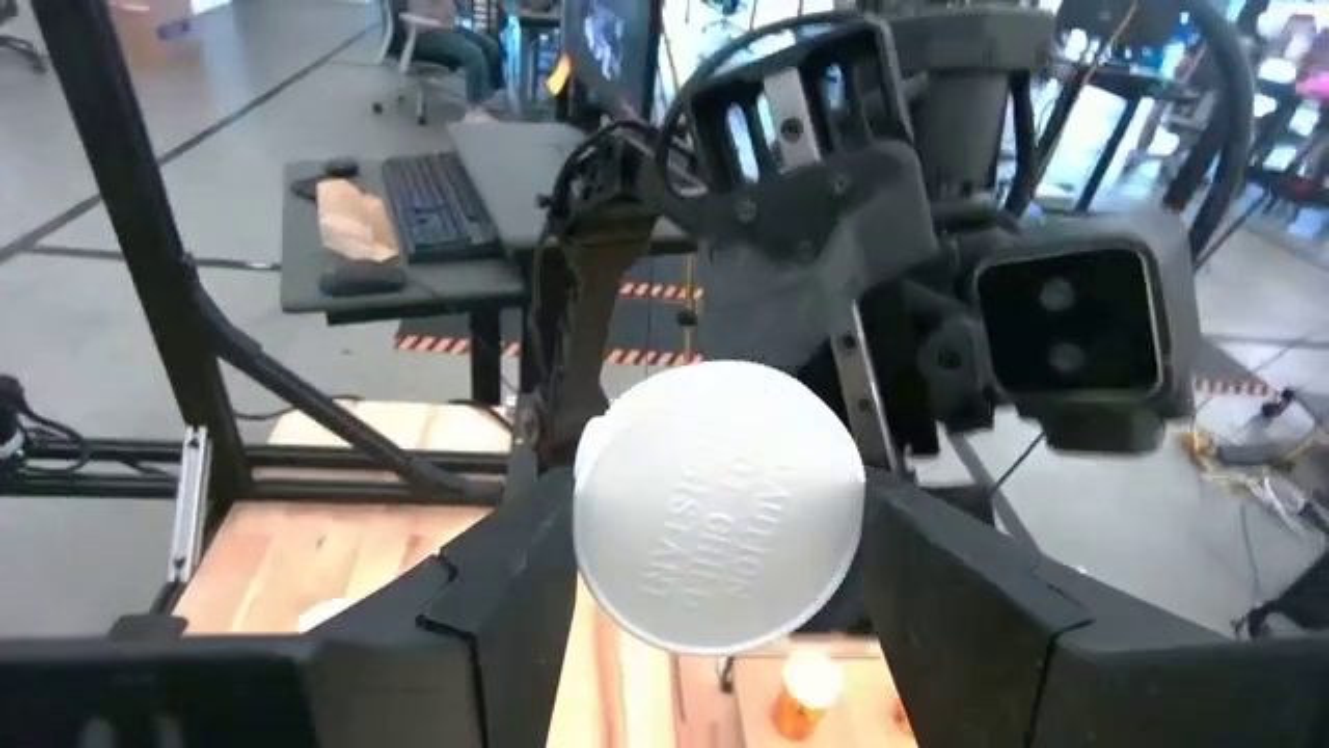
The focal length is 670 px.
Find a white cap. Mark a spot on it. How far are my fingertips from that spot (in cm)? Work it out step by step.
Where the fingertips would meet: at (724, 493), depth: about 10.9 cm
White cap: at (717, 505), depth: about 10.1 cm
Ahead = object depth - fingertip depth = 10.1 - 10.9 = -0.8 cm
Right of the fingertips: about -0.2 cm
Down from the fingertips: about 0.1 cm
Distance = sqrt(ahead^2 + right^2 + down^2) = sqrt((-0.8)^2 + (-0.2)^2 + 0.1^2) = 0.8 cm
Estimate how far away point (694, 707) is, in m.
0.621
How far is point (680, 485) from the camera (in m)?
0.100
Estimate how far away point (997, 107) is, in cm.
23.0
